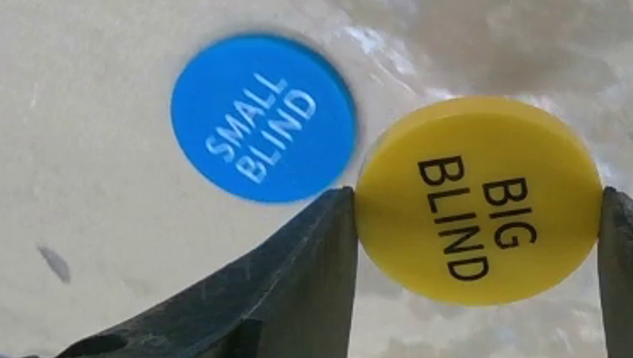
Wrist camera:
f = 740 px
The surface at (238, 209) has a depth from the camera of 23.0 centimetres.
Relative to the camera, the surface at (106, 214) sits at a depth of 24.2 centimetres.
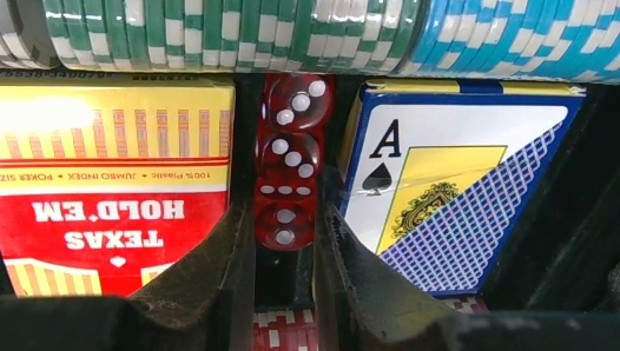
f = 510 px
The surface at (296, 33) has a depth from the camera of 9.4 centimetres.
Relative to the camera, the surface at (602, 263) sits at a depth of 17.7 centimetres.
